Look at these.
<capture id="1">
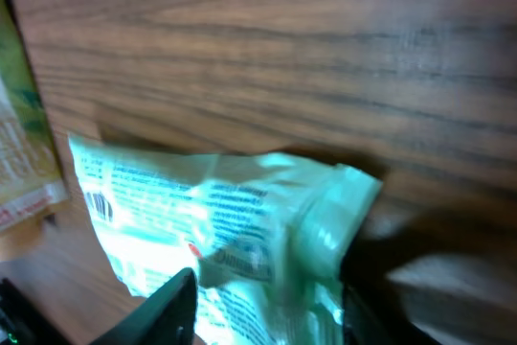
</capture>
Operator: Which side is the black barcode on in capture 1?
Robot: left
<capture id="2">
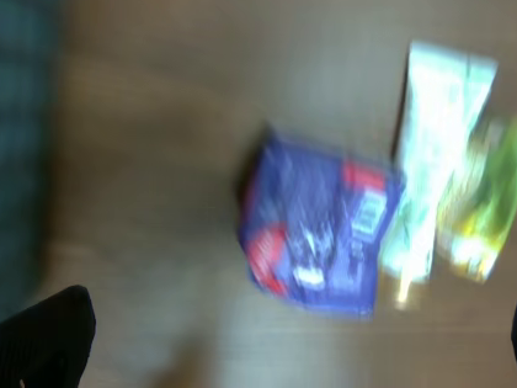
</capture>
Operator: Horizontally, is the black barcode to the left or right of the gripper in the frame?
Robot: right
